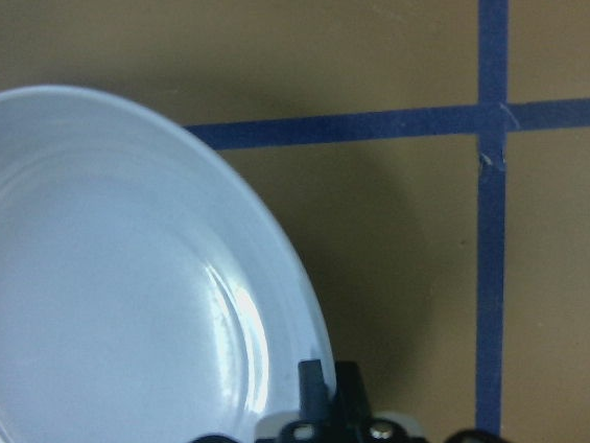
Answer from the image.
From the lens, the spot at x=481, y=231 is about 18.1 cm away.
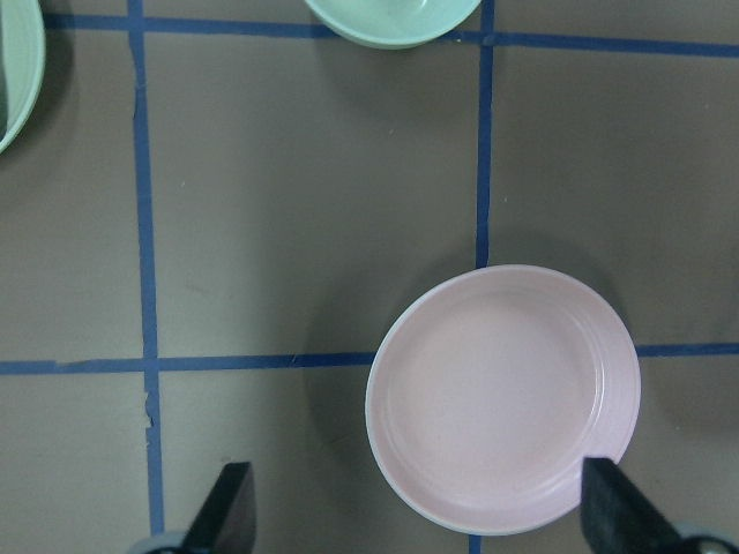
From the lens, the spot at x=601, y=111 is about 40.6 cm away.
